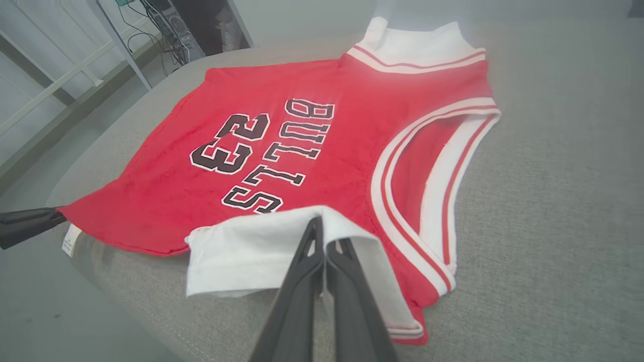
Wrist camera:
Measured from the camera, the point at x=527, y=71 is 0.230 meters away.
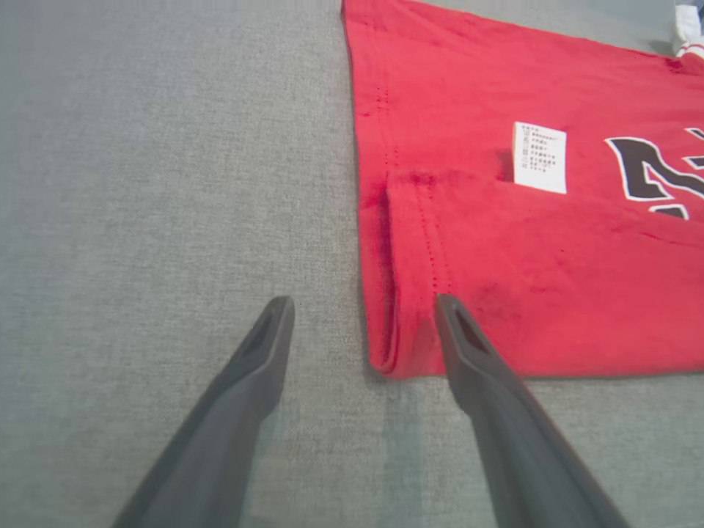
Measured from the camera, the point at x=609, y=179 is 0.176 meters away.
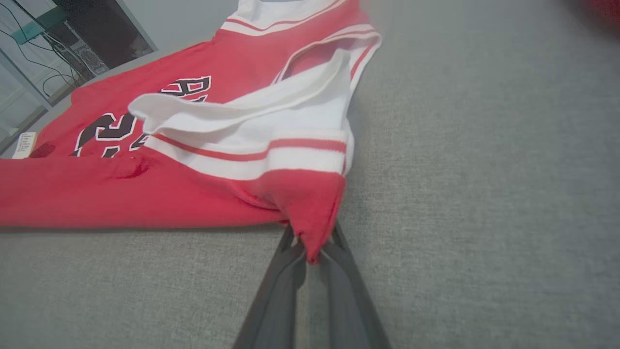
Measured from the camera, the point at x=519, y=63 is 0.130 meters away.
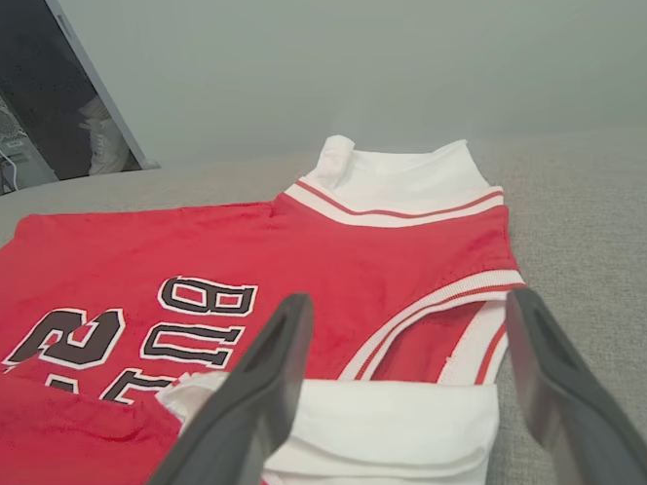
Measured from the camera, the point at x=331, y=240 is 0.299 meters away.
